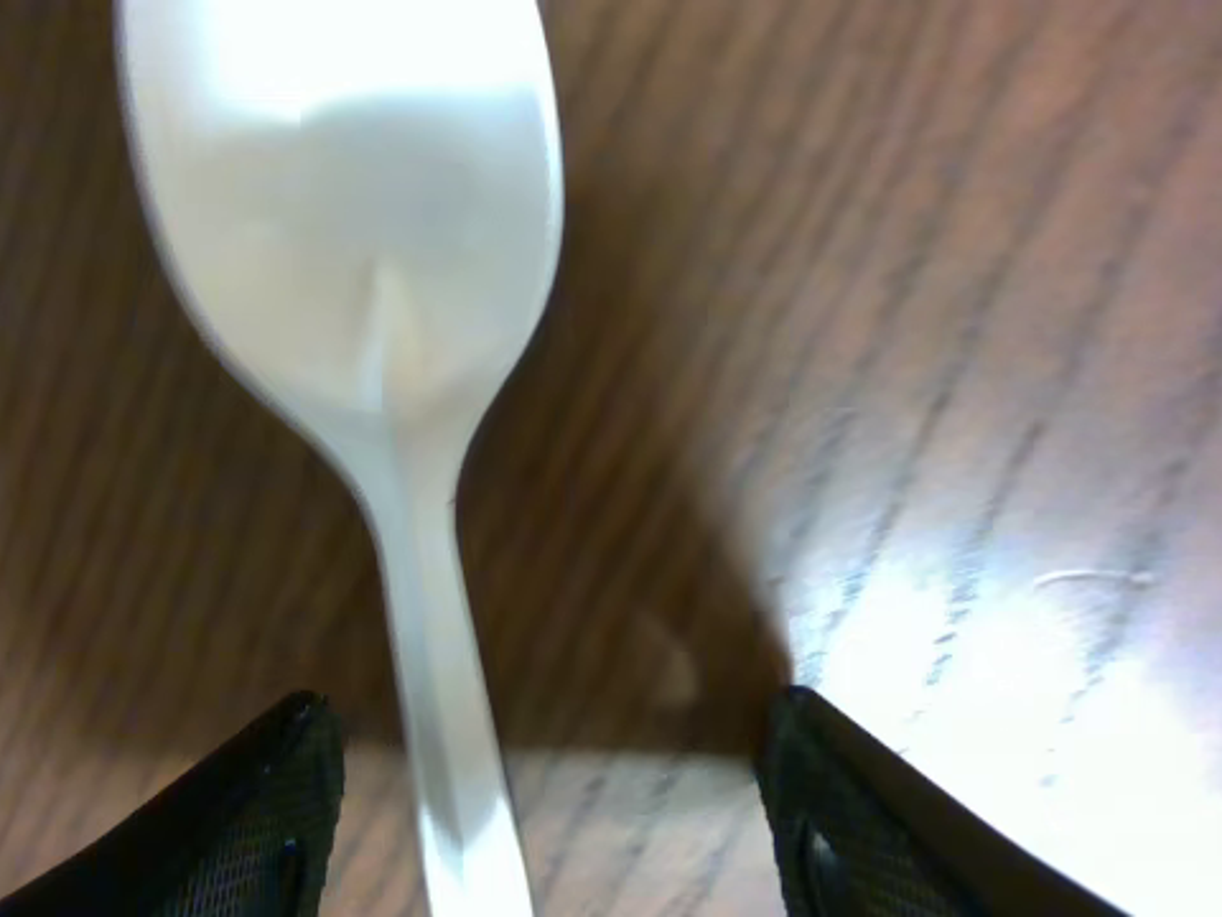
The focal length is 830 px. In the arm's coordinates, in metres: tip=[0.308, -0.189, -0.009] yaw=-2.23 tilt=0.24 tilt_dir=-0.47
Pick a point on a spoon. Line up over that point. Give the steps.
Spoon: at (344, 118)
Where the gripper would land: (537, 743)
Offset right in the picture ~ -0.018 m
Offset up in the picture ~ 0.069 m
Picture right, in the arm's axes = (cos(yaw), sin(yaw)) = (cos(-2.23), sin(-2.23)) = (-0.612, -0.790)
Picture up, in the arm's axes = (-sin(yaw), cos(yaw)) = (0.790, -0.612)
Move = offset right * picture right + offset up * picture up = -0.018 * (-0.612, -0.790) + 0.069 * (0.790, -0.612) = (0.066, -0.028) m
Goal = tip + move = (0.308, -0.189) + (0.066, -0.028) = (0.374, -0.217) m
Length of the move = sqrt(0.066**2 + (-0.028)**2) = 0.072 m
Lined up already (within 0.02 m)? 0.072 >= 0.02, so no
